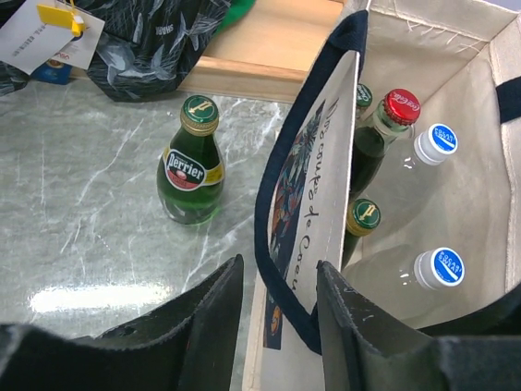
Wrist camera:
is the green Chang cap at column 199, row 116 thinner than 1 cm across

Nope

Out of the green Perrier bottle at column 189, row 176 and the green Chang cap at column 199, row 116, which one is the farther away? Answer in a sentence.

Of the green Perrier bottle at column 189, row 176 and the green Chang cap at column 199, row 116, the one with the larger depth is the green Perrier bottle.

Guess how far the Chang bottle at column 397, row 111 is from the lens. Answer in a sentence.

From the viewpoint of this photo, the Chang bottle at column 397, row 111 is 24.7 cm away.

